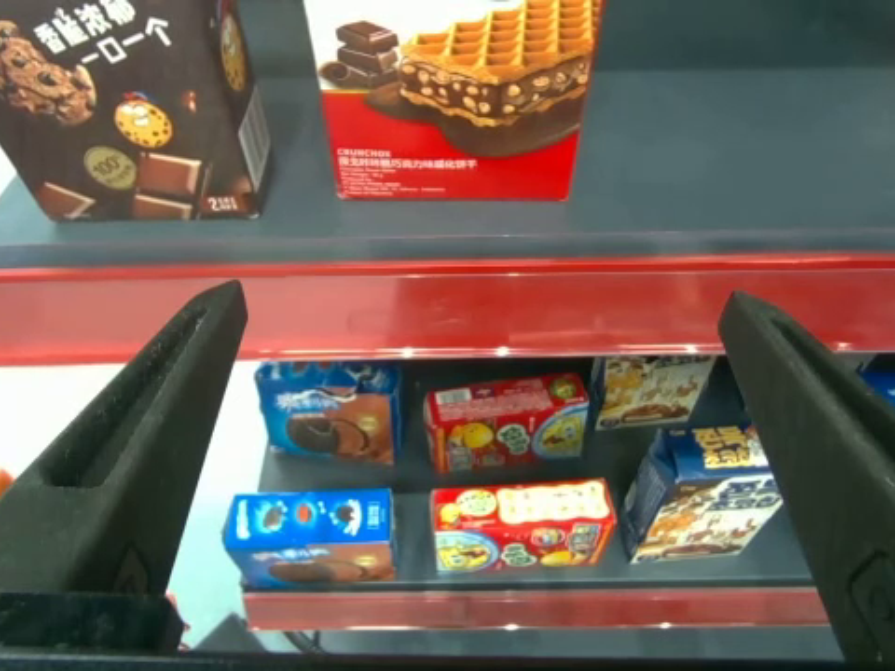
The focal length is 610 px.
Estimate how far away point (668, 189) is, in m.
0.248
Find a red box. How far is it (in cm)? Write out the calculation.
Location: (515, 524)
Edge pixels: (434, 532), (613, 520)
Apparent size = sqrt((613 - 434)^2 + (532 - 520)^2) = 179 px
Real size: about 14.1 cm
Distance = focal length * real size / apparent size = 610 * 14.1 / 179 = 48.1 cm
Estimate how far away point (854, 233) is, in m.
0.234
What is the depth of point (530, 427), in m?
0.559
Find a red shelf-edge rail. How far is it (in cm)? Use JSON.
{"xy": [879, 304], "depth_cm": 23.3}
